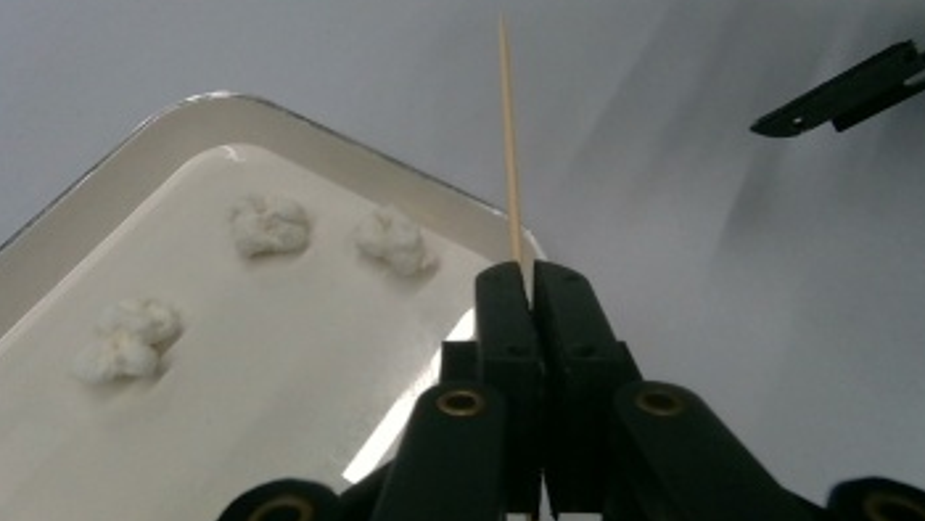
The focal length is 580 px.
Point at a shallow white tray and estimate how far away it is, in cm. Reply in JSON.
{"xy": [77, 480], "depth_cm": 15.3}
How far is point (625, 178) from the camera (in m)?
0.204
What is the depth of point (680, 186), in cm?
20.2
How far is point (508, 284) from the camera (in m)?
0.099
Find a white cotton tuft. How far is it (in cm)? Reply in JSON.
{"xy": [268, 218], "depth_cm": 18.0}
